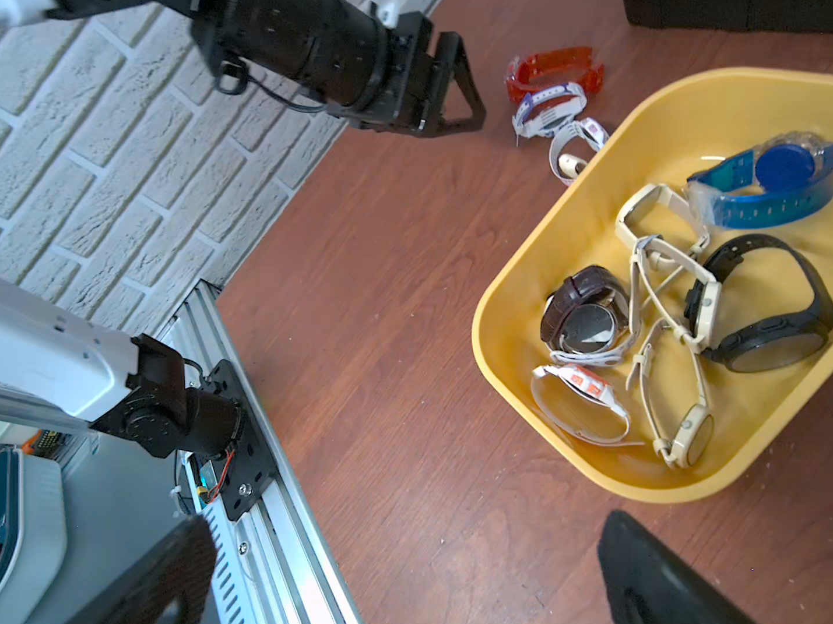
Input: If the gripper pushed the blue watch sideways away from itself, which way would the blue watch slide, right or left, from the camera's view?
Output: Right
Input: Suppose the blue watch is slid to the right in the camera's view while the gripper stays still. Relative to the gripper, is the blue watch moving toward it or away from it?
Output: Away from it
